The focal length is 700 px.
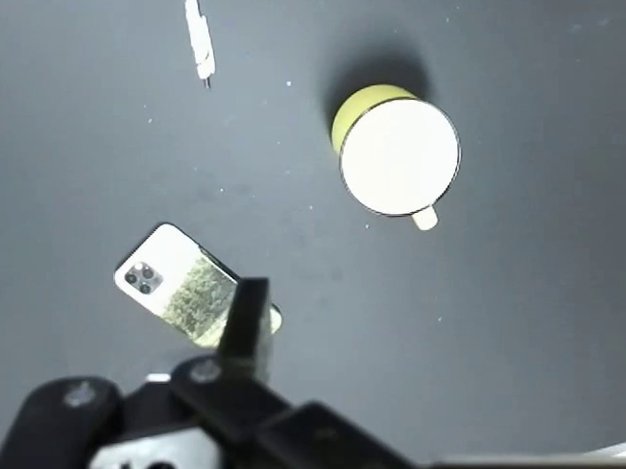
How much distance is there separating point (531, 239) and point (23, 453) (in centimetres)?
64.2

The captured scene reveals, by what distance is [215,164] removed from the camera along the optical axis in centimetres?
61.9

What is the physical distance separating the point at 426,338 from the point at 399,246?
0.11 meters

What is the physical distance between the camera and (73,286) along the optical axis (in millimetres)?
649

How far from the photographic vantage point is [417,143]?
537 mm

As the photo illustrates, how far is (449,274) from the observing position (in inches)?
27.20

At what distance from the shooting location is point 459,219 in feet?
2.19

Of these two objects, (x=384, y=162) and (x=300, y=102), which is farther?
(x=300, y=102)

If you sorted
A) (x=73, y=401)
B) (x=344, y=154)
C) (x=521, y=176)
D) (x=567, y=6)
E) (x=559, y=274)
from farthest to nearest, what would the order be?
(x=559, y=274), (x=521, y=176), (x=567, y=6), (x=344, y=154), (x=73, y=401)

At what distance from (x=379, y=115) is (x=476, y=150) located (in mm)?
153

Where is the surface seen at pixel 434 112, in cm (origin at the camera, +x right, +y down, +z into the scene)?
(9.3, -9.3, 53.2)

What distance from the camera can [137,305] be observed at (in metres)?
0.67

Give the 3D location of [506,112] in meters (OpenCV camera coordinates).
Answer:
(0.175, -0.111, 0.631)

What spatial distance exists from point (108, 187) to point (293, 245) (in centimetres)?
17.2

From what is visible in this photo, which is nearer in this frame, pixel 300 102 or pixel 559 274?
pixel 300 102

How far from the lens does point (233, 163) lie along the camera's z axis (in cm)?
62.1

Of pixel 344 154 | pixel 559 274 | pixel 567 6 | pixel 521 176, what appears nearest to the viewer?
pixel 344 154

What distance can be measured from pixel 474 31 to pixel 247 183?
23.8 centimetres

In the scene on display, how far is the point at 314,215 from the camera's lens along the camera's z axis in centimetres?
64.9

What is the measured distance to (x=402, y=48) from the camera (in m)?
0.60

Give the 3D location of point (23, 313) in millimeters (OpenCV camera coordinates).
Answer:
(-265, 72, 655)

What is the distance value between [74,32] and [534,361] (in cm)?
54.9

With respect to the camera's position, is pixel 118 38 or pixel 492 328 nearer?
pixel 118 38
